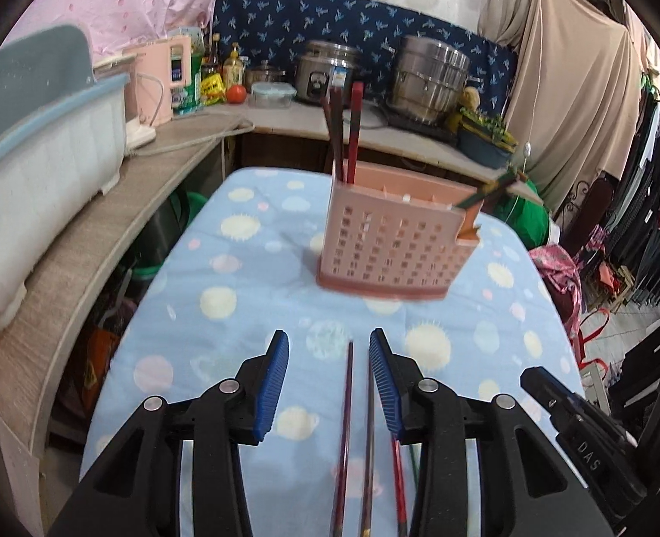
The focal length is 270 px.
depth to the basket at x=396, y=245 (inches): 10.9
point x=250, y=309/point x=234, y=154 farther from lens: point x=234, y=154
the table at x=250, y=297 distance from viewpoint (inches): 12.0
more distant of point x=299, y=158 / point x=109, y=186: point x=299, y=158
